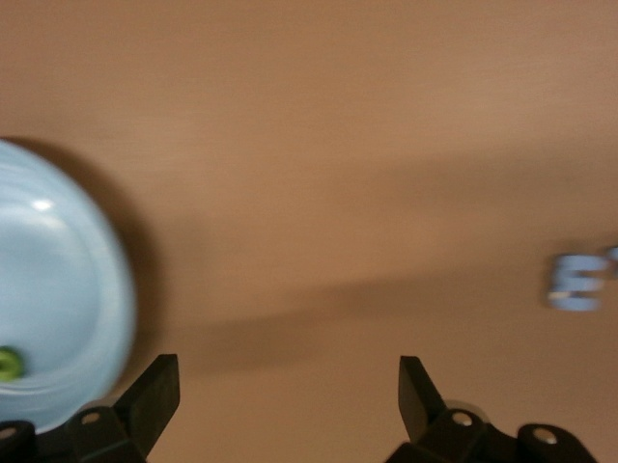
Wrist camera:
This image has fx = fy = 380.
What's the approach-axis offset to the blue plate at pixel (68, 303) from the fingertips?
Approx. 0.089 m
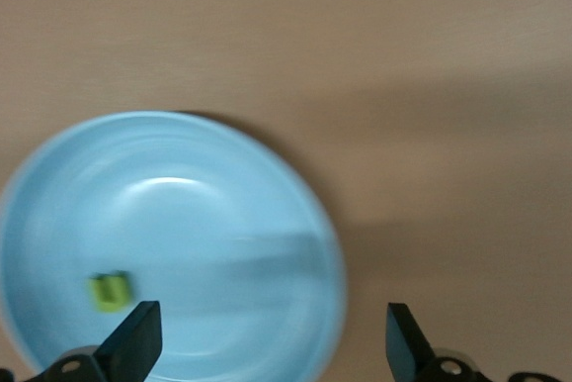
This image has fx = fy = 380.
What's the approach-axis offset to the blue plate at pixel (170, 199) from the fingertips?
Approx. 0.066 m
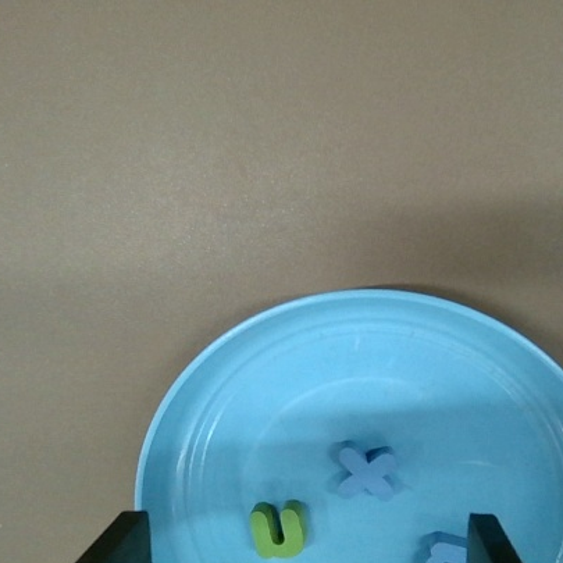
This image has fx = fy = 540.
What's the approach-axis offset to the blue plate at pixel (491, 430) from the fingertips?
Approx. 0.066 m
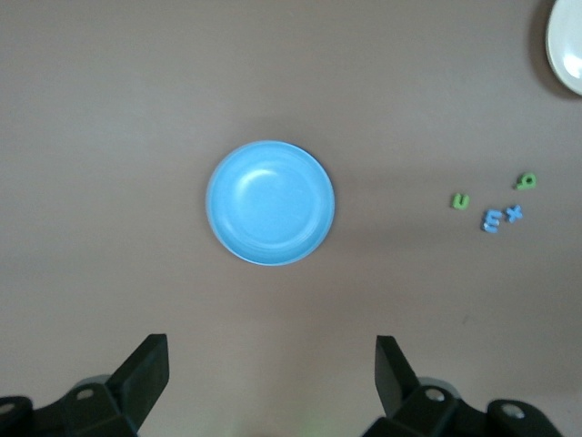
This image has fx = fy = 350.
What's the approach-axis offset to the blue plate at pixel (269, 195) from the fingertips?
Approx. 0.422 m
